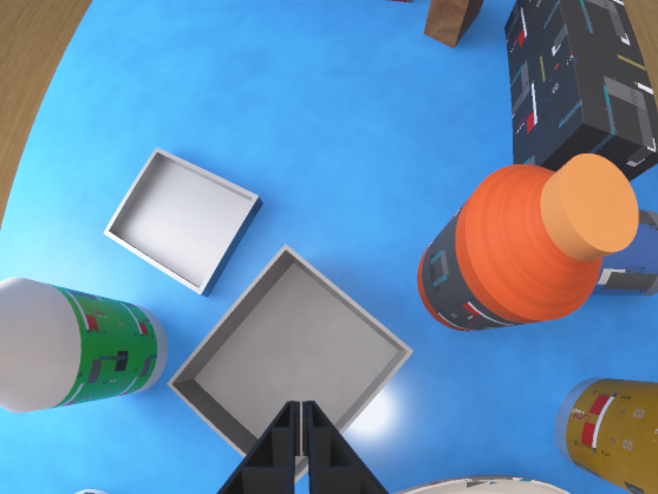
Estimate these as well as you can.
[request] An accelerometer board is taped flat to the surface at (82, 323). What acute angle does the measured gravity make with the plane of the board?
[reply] 0 deg.
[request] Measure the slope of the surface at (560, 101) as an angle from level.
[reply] 90 deg.
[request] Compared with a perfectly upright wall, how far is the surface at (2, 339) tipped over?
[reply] 29 deg.
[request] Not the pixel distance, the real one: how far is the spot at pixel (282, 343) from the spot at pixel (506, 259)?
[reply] 142 mm.
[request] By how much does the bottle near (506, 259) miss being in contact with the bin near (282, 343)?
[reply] 26 mm.
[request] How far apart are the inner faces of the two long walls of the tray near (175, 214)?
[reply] 62 mm.
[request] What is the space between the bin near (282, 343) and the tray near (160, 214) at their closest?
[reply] 25 mm.
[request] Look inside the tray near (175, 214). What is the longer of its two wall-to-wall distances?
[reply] 79 mm.
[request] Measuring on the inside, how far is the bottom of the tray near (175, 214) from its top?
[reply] 10 mm.
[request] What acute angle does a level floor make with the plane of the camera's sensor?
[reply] 14 deg.
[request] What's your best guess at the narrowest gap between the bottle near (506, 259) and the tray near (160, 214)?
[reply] 103 mm.
